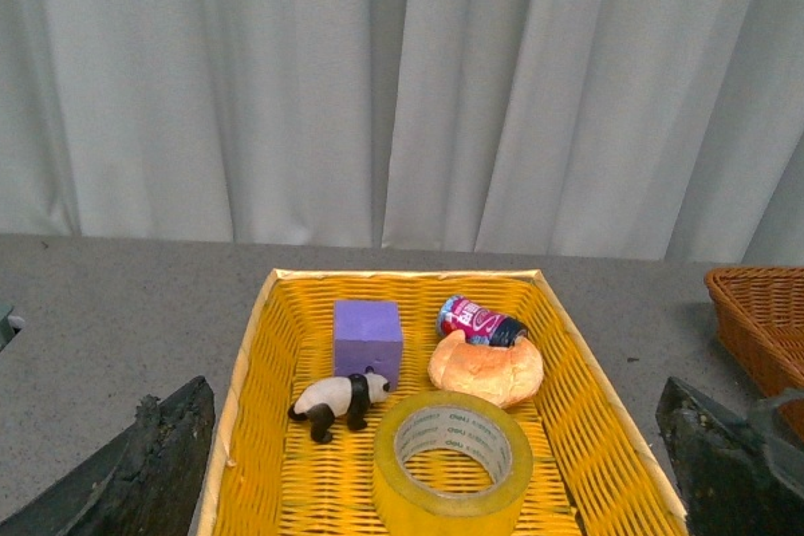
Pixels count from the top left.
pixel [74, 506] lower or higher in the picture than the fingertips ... Lower.
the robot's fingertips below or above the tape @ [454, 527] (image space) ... Above.
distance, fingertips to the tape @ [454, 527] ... 27.0 centimeters.
